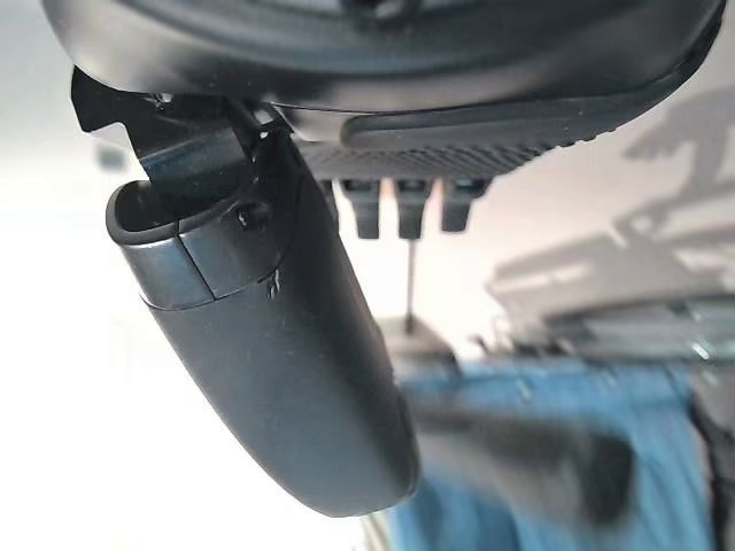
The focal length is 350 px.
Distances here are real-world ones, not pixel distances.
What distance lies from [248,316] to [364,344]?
29mm

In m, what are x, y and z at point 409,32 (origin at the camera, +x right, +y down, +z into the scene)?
(0.006, -0.033, 0.045)

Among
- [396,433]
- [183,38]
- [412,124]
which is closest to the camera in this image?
[183,38]

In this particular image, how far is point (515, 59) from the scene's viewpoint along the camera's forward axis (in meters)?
0.048

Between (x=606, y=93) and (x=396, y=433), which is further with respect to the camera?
(x=396, y=433)

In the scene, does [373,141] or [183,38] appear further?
[373,141]

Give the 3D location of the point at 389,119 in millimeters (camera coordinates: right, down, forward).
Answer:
(4, -30, 62)

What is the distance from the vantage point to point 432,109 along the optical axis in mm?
58

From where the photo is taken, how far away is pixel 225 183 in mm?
59

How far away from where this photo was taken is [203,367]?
0.071 meters

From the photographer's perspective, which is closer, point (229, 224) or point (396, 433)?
point (229, 224)

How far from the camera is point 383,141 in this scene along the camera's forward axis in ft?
0.224

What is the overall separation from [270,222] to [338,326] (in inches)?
1.05

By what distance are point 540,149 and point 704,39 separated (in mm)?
29

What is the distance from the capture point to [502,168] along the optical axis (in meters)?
0.092

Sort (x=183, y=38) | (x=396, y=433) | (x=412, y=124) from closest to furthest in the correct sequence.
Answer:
(x=183, y=38), (x=412, y=124), (x=396, y=433)

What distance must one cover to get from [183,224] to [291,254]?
0.019m

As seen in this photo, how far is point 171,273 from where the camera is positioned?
0.060 meters

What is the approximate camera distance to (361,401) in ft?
0.274

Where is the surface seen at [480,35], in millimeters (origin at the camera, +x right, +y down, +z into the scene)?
(15, -33, 45)

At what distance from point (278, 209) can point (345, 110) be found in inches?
0.82

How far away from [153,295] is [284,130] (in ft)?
0.130

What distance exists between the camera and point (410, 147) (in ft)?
0.232
